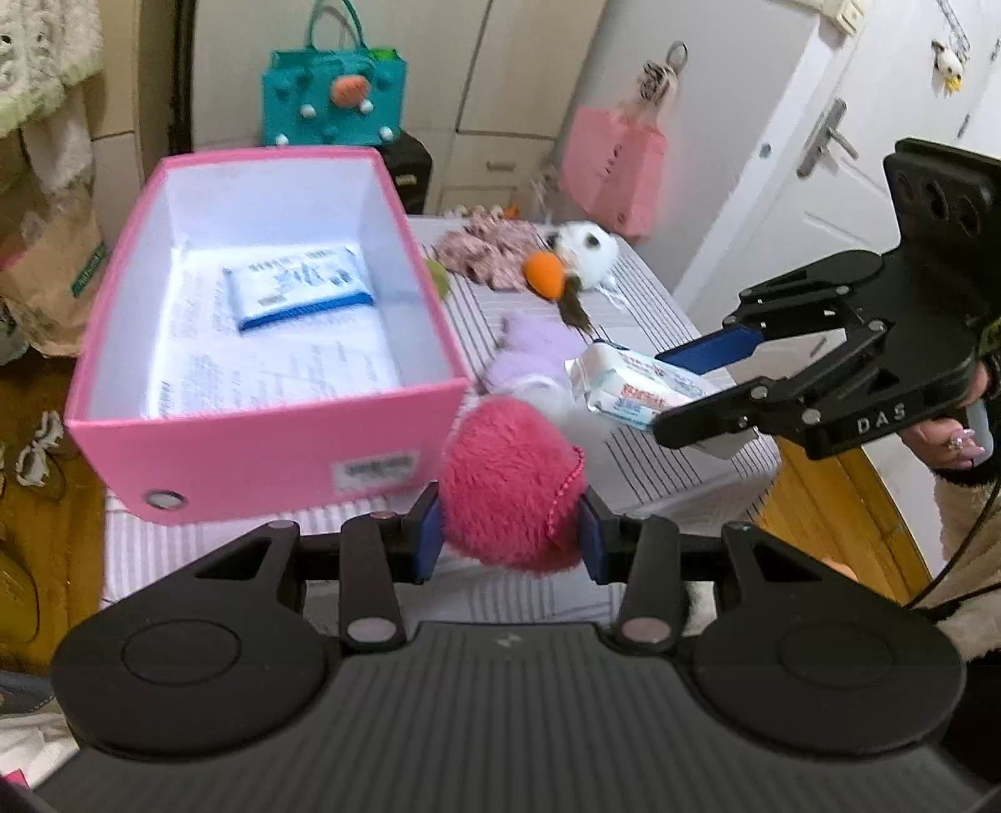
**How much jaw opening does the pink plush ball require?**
0.046 meters

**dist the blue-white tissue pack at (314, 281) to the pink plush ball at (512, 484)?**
0.308 meters

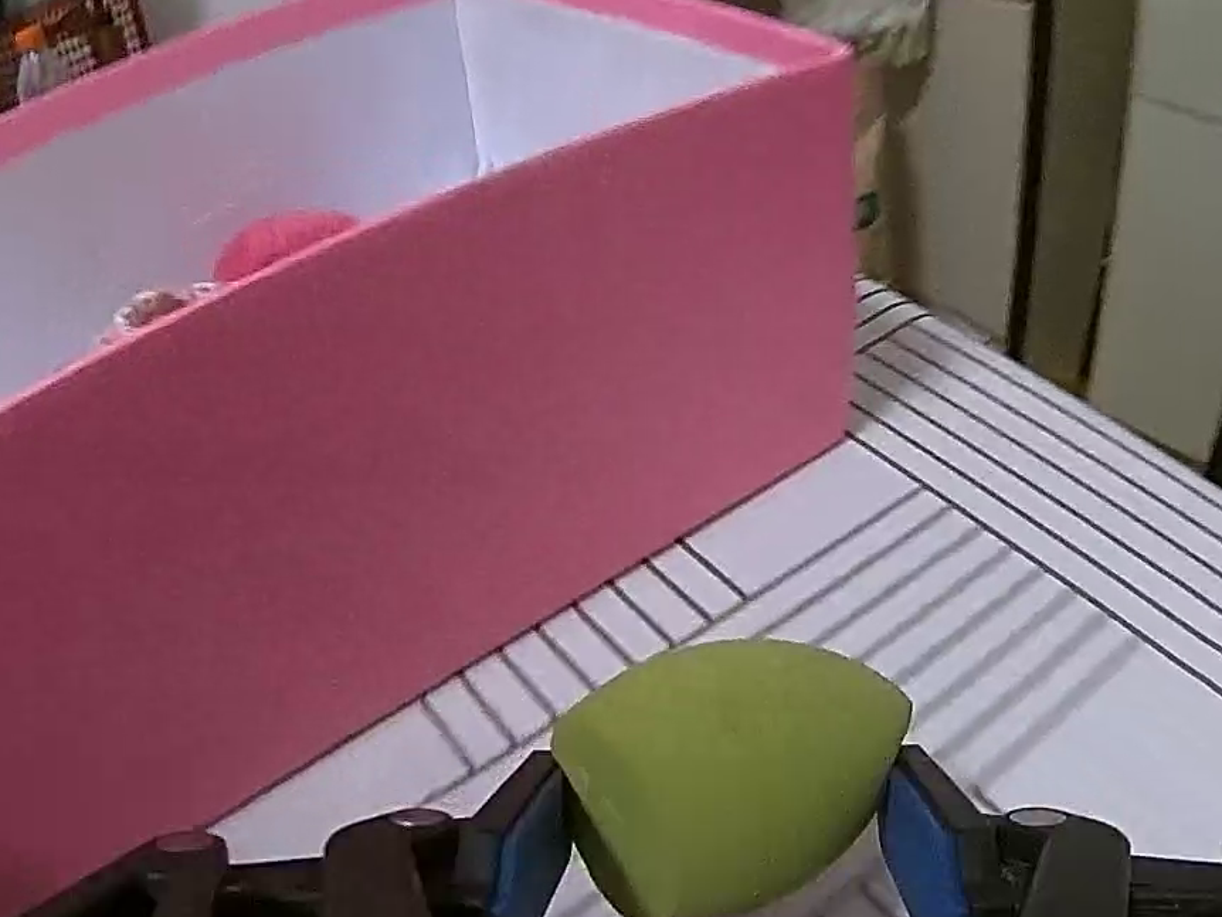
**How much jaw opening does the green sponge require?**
0.044 meters

